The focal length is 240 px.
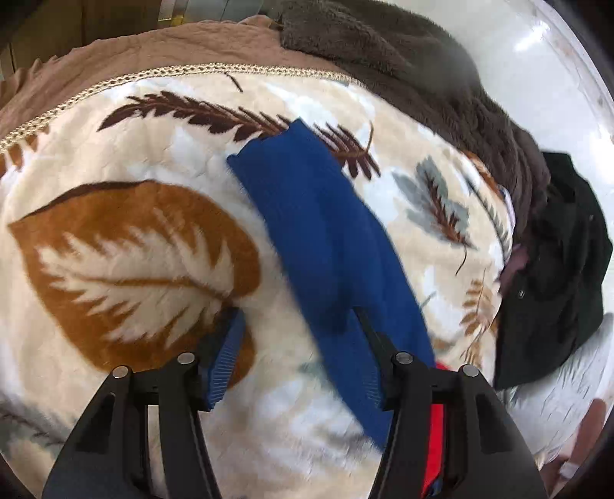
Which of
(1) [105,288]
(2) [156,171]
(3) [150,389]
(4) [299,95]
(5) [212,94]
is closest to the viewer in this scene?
(3) [150,389]

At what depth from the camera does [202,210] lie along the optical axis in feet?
0.368

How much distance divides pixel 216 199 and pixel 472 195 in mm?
337

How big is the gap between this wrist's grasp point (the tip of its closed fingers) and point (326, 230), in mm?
50

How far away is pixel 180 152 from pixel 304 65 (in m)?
0.184

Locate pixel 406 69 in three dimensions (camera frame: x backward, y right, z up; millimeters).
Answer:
(-216, 146, 238)

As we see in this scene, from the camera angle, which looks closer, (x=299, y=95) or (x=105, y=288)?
(x=105, y=288)

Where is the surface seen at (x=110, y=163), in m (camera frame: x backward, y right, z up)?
(-0.096, -0.104, 0.050)

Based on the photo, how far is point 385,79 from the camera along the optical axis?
9.06 inches

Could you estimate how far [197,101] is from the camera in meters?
0.133

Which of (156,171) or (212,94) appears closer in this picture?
(156,171)

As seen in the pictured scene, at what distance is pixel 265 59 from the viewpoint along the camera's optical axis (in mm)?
179

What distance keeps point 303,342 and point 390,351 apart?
0.056 metres

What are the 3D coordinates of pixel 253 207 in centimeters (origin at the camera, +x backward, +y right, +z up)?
(-13.2, -2.4, 2.5)

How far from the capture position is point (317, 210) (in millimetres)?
134

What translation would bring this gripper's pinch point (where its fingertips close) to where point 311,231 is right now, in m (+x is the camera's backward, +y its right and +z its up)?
(-0.001, 0.009, 0.046)

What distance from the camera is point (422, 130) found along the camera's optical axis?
247 mm

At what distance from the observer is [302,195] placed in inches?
5.27

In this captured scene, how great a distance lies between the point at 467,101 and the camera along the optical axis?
0.792 ft

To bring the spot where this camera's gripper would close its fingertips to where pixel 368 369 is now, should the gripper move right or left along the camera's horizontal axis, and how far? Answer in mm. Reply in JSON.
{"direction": "right", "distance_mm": 30}

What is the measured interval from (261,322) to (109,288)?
8.0 centimetres

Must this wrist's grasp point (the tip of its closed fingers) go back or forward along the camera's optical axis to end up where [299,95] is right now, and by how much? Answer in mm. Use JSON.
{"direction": "forward", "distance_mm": 52}

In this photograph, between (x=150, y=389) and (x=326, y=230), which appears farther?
(x=326, y=230)

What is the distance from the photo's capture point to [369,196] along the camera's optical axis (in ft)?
0.609

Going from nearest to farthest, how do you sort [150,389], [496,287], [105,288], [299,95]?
[150,389], [105,288], [299,95], [496,287]

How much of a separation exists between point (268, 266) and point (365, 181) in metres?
0.119

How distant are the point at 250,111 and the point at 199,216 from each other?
99mm
